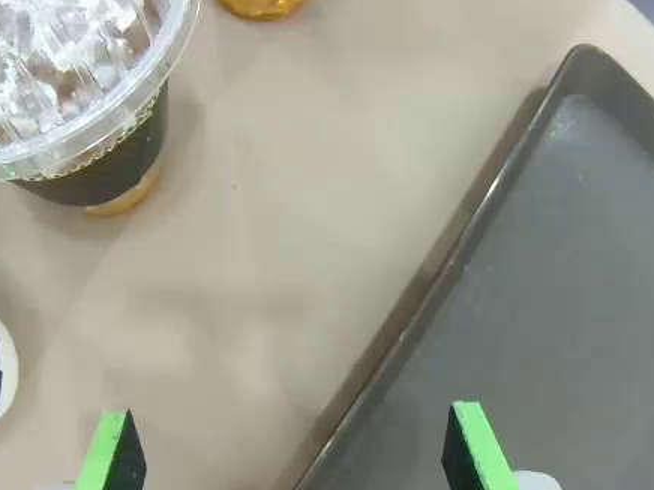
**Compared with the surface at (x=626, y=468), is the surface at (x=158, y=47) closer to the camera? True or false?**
true

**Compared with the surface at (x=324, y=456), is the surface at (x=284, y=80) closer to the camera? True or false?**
false

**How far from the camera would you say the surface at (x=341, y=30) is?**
approx. 28.1 centimetres

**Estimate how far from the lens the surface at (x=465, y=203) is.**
approx. 28.0 centimetres

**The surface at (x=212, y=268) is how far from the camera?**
approx. 24.7 centimetres

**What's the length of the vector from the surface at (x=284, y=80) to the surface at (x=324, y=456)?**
approx. 18.2 centimetres

